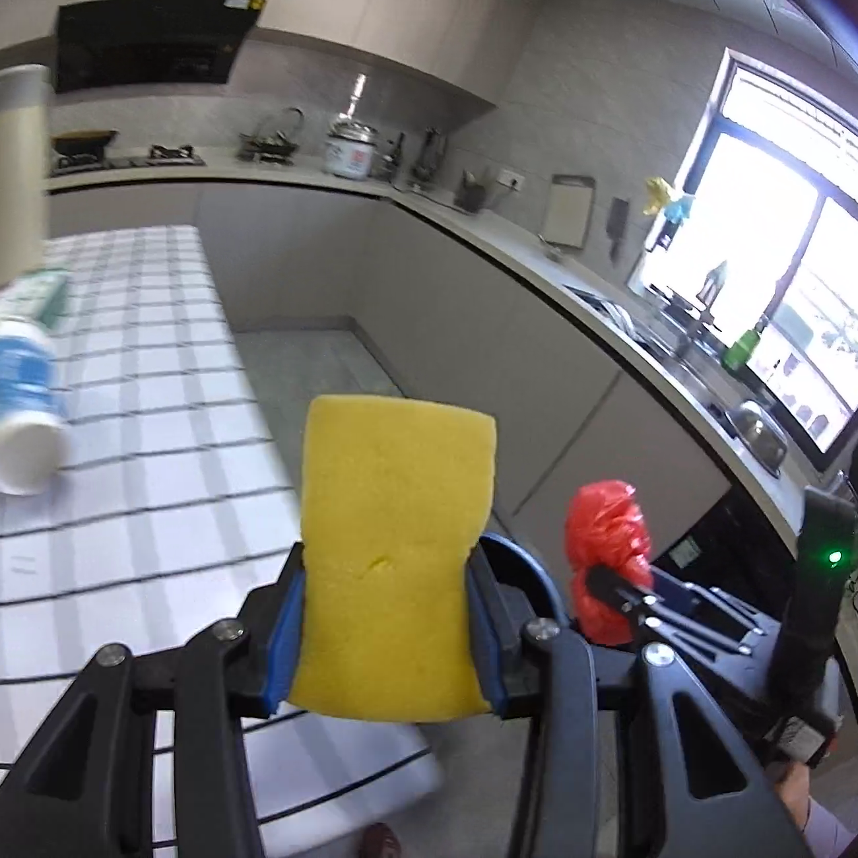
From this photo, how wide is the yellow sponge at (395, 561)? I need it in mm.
Roughly 43 millimetres.
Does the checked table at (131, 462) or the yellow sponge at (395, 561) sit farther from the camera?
The checked table.
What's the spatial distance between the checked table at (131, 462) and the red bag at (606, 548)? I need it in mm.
Roughly 254 millimetres.
